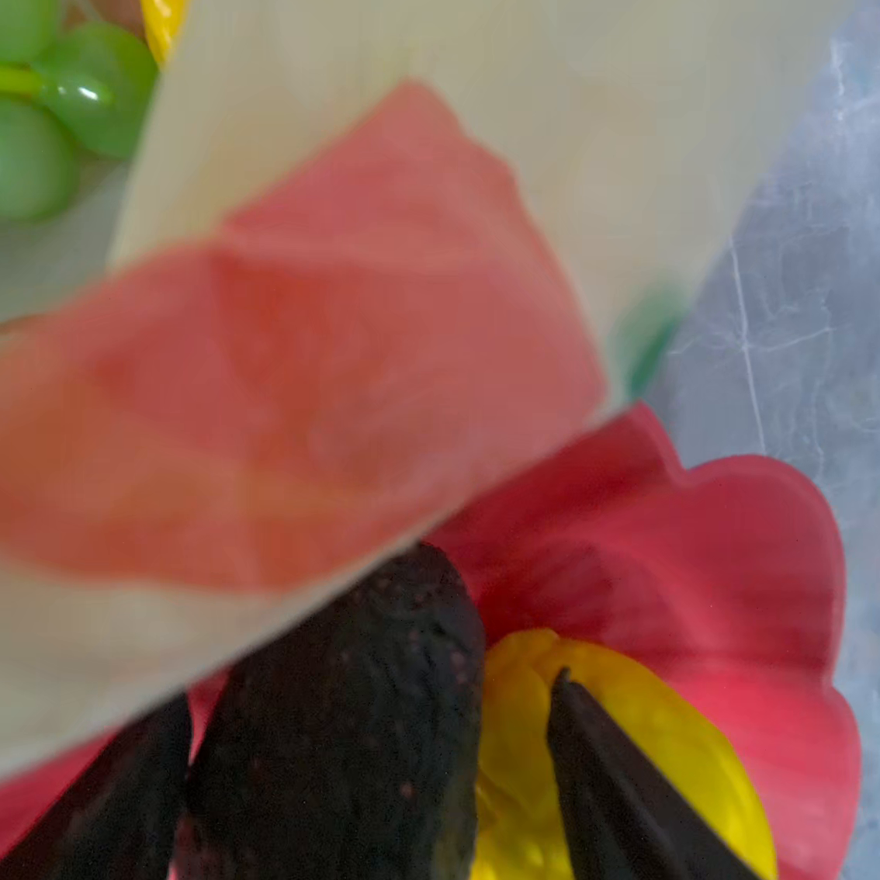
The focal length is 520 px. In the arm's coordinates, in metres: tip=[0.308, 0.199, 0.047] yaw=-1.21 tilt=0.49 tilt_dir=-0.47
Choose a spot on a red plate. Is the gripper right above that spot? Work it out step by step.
Red plate: pixel (734, 576)
Going straight down, the gripper lands at: (360, 709)
Error right in the picture ≈ 0.100 m
Error up in the picture ≈ 0.006 m
Picture right, in the arm's axes = (cos(yaw), sin(yaw)) = (cos(-1.21), sin(-1.21)) = (0.353, -0.936)
Picture up, in the arm's axes = (-sin(yaw), cos(yaw)) = (0.936, 0.353)
Move = error right · picture right + error up · picture up = 0.100 · (0.353, -0.936) + 0.006 · (0.936, 0.353) = (0.041, -0.091) m
Goal = tip + move = (0.308, 0.199) + (0.041, -0.091) = (0.349, 0.108) m
Distance to move = √(0.041² + (-0.091)²) = 0.100 m
Lined up (within 0.02 m)? 0.100 ≥ 0.02, so no
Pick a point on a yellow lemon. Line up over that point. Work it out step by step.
Yellow lemon: pixel (679, 734)
Going straight down, the gripper lands at: (360, 709)
Error right in the picture ≈ 0.059 m
Error up in the picture ≈ -0.011 m
Picture right, in the arm's axes = (cos(yaw), sin(yaw)) = (cos(-1.21), sin(-1.21)) = (0.353, -0.936)
Picture up, in the arm's axes = (-sin(yaw), cos(yaw)) = (0.936, 0.353)
Move = error right · picture right + error up · picture up = 0.059 · (0.353, -0.936) + (-0.011) · (0.936, 0.353) = (0.011, -0.059) m
Goal = tip + move = (0.308, 0.199) + (0.011, -0.059) = (0.319, 0.140) m
Distance to move = √(0.011² + (-0.059)²) = 0.060 m
Already lined up (within 0.02 m)? 0.060 ≥ 0.02, so no
